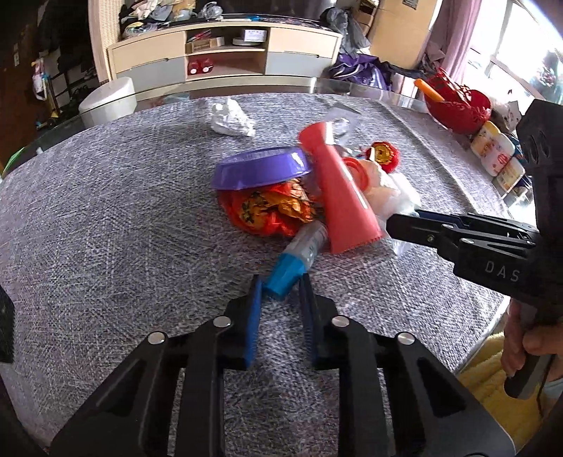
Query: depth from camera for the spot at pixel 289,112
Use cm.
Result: around 25.8cm
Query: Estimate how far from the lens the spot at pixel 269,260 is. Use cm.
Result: around 14.1cm
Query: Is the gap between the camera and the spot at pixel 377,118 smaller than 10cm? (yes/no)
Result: no
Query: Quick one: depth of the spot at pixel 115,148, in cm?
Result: around 18.4cm
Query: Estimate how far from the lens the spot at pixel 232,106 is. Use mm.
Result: around 178mm
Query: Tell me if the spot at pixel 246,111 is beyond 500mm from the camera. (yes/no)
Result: no
